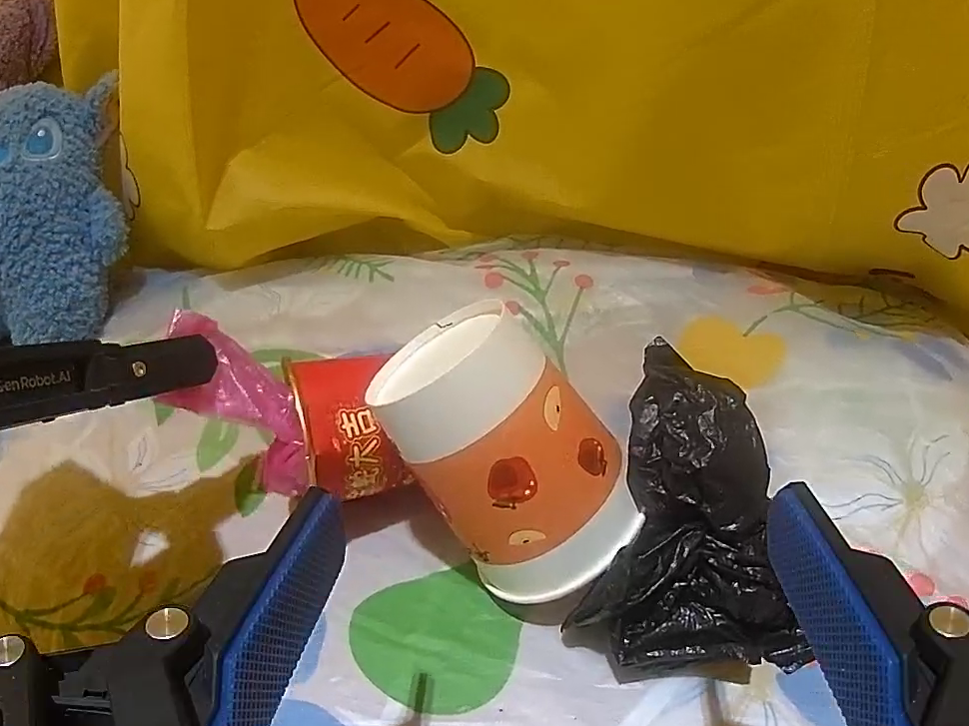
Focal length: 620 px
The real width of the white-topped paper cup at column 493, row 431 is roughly 5.6 centimeters.
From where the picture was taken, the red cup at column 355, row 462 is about 20.3 centimeters away.
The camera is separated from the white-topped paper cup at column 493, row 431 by 17.0 centimeters.
